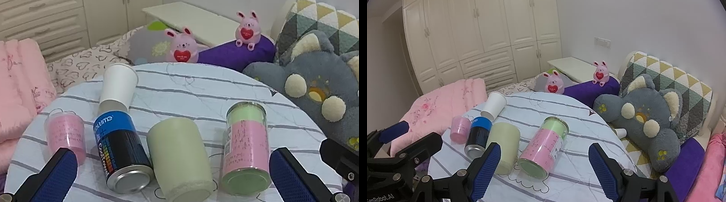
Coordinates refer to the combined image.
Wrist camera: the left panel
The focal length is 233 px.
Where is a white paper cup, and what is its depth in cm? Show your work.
Position in the image: (118, 84)
Edges: (102, 87), (134, 91)
Apparent size = √((134 - 102)² + (91 - 87)²) = 32 px
True size ≈ 6.1 cm
Distance from the camera = focal length · true size / apparent size = 233 · 6.1 / 32 = 44.4 cm
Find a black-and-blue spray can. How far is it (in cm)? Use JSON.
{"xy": [122, 151], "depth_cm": 28.3}
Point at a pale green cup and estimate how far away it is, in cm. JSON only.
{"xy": [179, 162], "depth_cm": 27.1}
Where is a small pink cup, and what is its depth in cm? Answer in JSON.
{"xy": [64, 133], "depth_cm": 31.0}
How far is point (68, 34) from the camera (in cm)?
184.5
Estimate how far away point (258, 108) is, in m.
0.345
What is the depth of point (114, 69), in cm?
43.0
